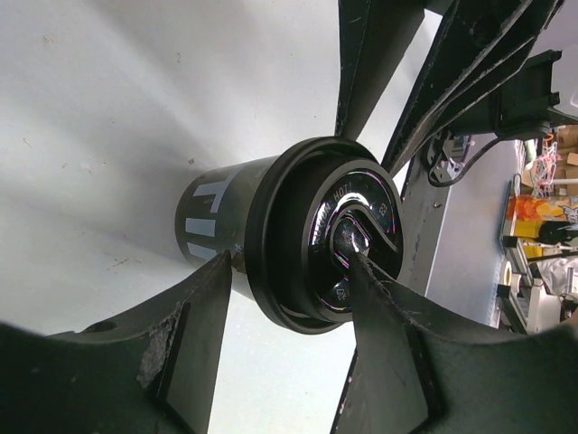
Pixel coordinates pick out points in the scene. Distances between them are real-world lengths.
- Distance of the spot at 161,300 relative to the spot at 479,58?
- Roughly 12.5 cm.
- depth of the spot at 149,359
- Roughly 6.6 cm.
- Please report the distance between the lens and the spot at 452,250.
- Roughly 54.6 cm.
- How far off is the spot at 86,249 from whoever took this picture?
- Roughly 16.9 cm.
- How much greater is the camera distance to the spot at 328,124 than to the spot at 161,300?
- Roughly 21.1 cm.
